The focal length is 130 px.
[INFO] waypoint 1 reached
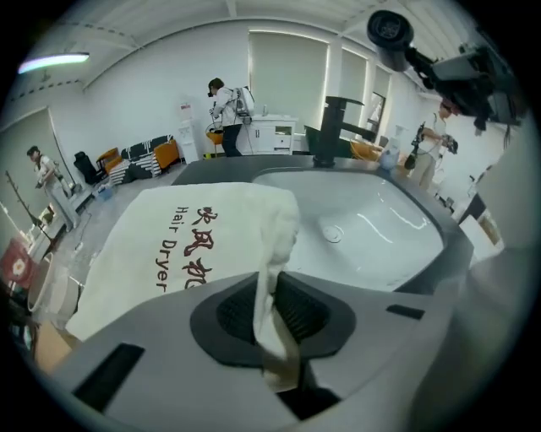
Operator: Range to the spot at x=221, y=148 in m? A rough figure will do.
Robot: Approximately 2.4 m
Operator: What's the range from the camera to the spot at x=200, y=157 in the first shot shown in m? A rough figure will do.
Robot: Approximately 2.3 m
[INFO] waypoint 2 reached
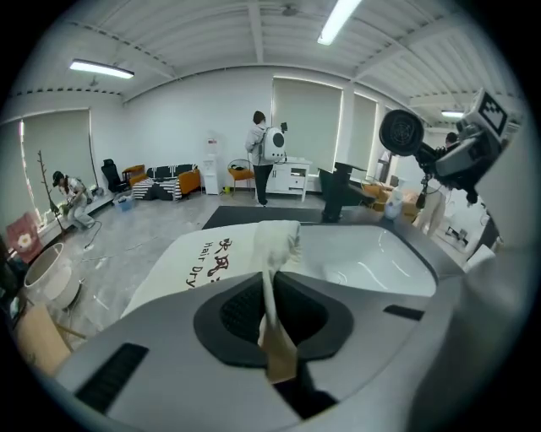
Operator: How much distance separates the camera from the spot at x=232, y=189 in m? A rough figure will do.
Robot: Approximately 2.8 m
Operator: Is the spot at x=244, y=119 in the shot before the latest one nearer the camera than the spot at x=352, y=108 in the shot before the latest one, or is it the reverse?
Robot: The spot at x=244, y=119 in the shot before the latest one
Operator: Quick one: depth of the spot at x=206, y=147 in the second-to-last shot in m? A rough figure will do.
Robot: Approximately 2.3 m
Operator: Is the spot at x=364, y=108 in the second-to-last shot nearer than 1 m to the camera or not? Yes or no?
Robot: No
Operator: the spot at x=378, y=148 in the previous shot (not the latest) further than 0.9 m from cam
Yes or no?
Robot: Yes
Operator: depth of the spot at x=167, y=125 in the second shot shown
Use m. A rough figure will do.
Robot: Approximately 2.1 m
